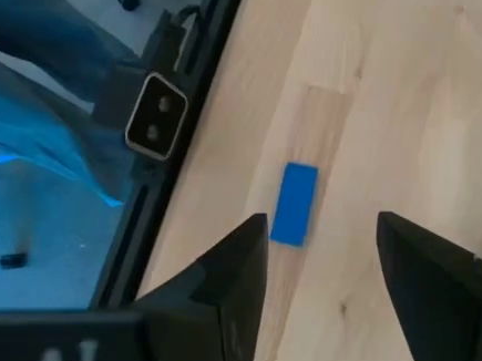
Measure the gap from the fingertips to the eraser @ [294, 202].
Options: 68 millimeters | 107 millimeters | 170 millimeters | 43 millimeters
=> 107 millimeters
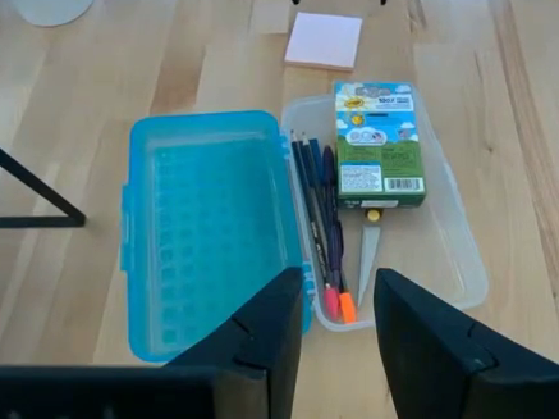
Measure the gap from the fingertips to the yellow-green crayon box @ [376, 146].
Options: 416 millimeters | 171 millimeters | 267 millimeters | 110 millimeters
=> 267 millimeters
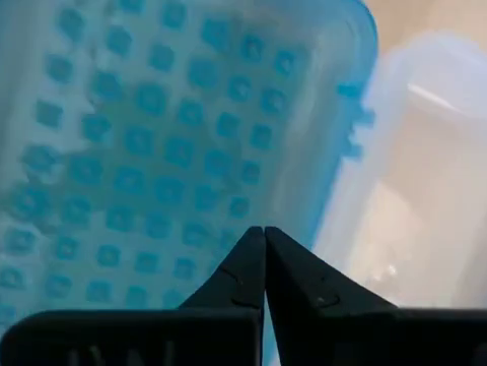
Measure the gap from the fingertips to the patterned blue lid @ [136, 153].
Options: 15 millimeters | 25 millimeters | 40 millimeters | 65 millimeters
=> 65 millimeters
